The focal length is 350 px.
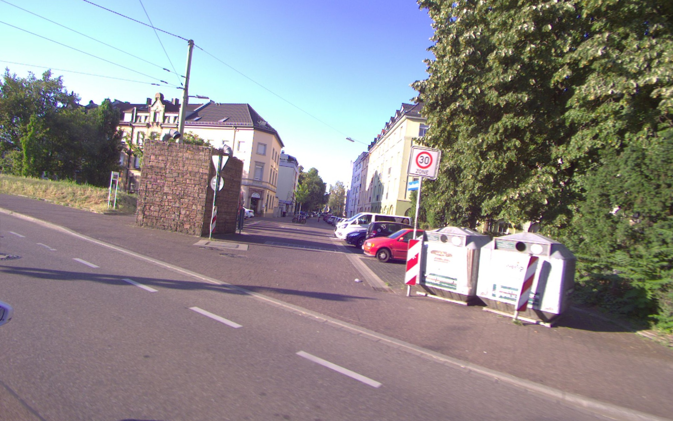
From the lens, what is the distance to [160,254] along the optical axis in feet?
29.6

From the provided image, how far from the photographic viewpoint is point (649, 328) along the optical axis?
682 centimetres

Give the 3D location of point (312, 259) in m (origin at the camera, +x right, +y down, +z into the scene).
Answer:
(-0.90, 1.34, 12.19)

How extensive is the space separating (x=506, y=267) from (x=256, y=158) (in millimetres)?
43312

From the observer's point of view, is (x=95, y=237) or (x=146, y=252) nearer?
(x=146, y=252)

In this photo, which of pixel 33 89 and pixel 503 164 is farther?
pixel 33 89

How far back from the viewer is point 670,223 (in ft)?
23.1

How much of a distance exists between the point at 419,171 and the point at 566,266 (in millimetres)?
3388

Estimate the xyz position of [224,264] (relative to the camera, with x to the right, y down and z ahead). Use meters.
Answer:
(-2.86, 1.08, 8.75)

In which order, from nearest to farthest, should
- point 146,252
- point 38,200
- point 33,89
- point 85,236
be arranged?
point 146,252 < point 85,236 < point 38,200 < point 33,89

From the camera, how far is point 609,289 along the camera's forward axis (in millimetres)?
8107

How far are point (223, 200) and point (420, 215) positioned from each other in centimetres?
1449

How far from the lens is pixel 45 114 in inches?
1425

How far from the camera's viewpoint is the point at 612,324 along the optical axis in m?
7.11

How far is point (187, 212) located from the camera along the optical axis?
1407cm

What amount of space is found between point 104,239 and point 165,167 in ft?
15.3

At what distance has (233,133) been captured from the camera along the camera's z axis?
47.3 m

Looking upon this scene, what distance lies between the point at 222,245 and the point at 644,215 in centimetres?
1221

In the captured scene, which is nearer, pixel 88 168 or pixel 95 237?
pixel 95 237

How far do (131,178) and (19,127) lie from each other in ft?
60.8

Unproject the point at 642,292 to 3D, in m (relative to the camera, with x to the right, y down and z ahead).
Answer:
(6.26, 1.43, 7.11)

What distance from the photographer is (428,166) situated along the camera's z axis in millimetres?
7898

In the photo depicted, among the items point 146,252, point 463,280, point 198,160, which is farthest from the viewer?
point 198,160
